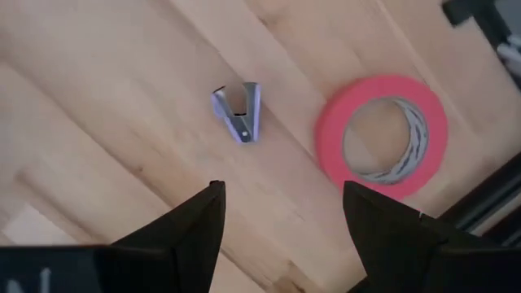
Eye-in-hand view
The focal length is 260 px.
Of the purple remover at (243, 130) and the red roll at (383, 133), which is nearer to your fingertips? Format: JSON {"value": "purple remover"}
